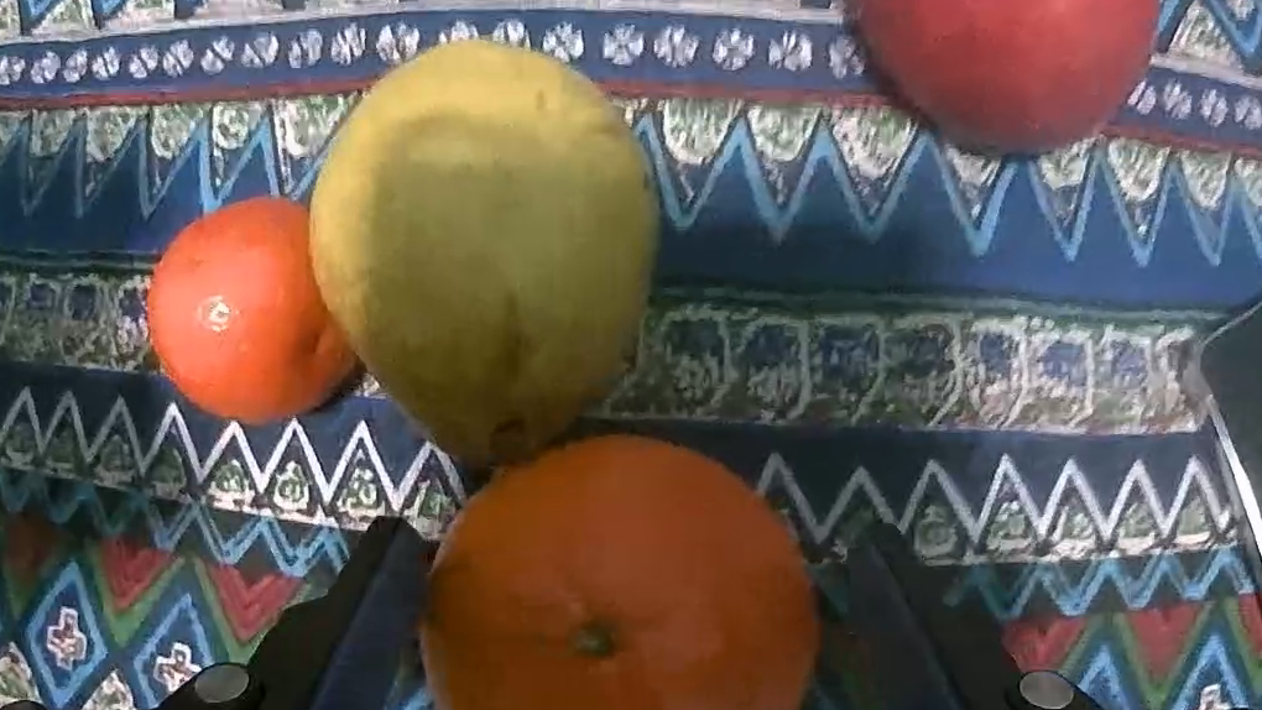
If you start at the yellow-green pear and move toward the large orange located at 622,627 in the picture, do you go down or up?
down
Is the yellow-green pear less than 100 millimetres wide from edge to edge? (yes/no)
yes
